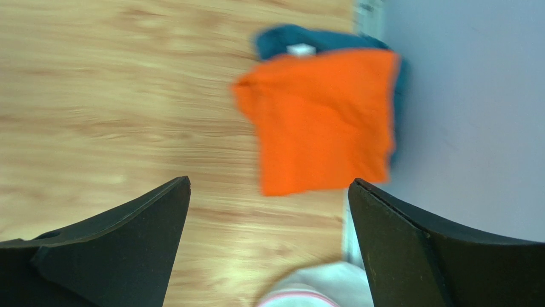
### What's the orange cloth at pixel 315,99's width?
It's about 20.7 centimetres across.

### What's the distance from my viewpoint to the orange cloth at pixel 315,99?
The orange cloth at pixel 315,99 sits about 42.3 centimetres away.

